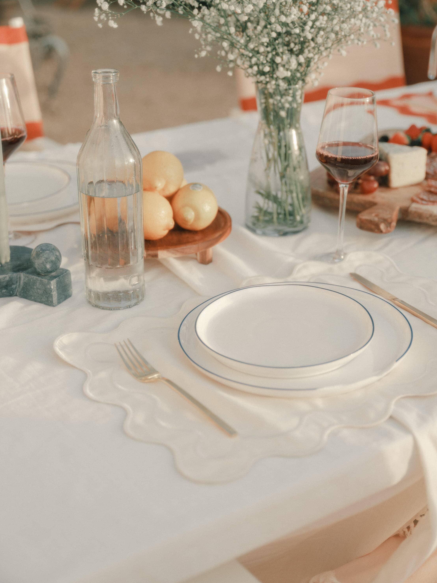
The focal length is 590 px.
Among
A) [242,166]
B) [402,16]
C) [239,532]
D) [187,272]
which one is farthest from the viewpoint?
[402,16]

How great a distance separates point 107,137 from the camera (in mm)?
792

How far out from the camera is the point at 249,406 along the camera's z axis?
64cm

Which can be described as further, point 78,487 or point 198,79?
point 198,79

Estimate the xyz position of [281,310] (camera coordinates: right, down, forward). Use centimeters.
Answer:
(8, 3, 79)

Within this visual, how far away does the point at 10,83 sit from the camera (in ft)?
3.42

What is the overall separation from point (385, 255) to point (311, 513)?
0.55 m

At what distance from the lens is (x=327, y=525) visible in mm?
635

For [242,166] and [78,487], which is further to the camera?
[242,166]

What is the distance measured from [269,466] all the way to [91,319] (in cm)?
38

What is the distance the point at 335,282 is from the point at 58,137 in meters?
4.20

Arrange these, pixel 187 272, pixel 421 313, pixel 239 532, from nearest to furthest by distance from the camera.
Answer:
pixel 239 532
pixel 421 313
pixel 187 272

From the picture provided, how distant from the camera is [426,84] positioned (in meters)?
1.95

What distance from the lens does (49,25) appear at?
6.93m

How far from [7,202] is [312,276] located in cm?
60

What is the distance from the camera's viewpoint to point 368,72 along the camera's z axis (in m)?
2.23

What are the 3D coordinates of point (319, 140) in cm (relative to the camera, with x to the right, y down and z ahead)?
(16, -24, 93)

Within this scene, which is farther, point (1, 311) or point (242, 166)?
point (242, 166)

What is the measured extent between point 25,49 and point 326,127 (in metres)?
1.34

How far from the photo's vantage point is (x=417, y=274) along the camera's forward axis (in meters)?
0.95

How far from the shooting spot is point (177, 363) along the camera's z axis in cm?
71

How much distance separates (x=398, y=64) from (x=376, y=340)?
185cm

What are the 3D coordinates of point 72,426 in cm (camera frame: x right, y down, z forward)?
(-16, 14, 63)
